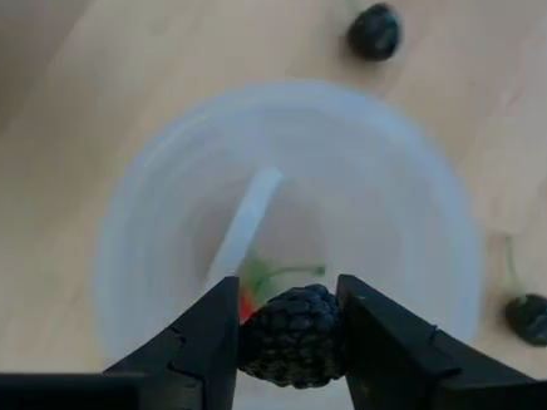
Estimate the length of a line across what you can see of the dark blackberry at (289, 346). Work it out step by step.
Real size ≈ 2.2 cm
Endpoints: (286, 291), (292, 387)
Apparent size = √((292 − 286)² + (387 − 291)²) = 96 px
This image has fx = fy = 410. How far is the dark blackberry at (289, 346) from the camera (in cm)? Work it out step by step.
Depth = focal length × real size / apparent size = 410 × 2.2 / 96 = 9.4 cm
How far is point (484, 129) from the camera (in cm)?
20.3
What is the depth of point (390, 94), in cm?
19.8
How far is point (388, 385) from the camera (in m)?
0.070
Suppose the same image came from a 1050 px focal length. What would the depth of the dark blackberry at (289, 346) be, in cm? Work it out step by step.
Depth = focal length × real size / apparent size = 1050 × 2.2 / 96 = 24.1 cm
